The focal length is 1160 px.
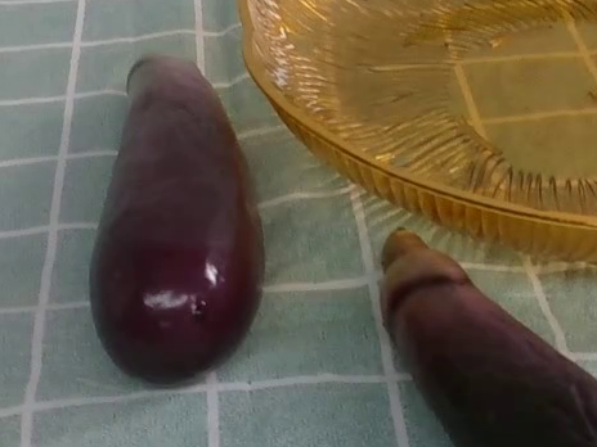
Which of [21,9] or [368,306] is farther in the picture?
[21,9]

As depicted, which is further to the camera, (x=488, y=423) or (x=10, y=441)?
(x=10, y=441)

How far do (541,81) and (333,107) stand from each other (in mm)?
74

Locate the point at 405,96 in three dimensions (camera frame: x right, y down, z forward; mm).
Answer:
(37, -44, 405)

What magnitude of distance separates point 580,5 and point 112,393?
24.8 cm

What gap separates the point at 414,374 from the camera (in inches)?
11.05

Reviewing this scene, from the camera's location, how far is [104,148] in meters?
0.392

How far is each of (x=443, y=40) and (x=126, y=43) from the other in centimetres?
11.9

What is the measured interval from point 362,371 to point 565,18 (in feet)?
0.653

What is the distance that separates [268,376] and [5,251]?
0.323ft

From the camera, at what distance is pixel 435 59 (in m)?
0.422

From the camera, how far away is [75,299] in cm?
33.0

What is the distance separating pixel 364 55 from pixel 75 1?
0.420ft

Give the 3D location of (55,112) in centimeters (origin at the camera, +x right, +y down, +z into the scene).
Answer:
(-8.4, -3.8, 41.1)

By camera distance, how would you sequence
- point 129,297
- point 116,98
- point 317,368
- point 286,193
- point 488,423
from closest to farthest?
point 488,423
point 129,297
point 317,368
point 286,193
point 116,98

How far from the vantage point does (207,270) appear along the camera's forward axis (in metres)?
0.284

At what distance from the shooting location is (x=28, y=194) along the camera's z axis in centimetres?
37.4

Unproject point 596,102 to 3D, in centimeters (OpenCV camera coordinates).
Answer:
(10.1, -4.1, 39.6)

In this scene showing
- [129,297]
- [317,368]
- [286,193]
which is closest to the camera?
[129,297]

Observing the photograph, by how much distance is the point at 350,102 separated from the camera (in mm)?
402

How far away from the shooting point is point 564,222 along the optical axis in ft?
0.951

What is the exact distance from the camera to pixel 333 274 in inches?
13.11

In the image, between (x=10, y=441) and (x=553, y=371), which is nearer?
(x=553, y=371)
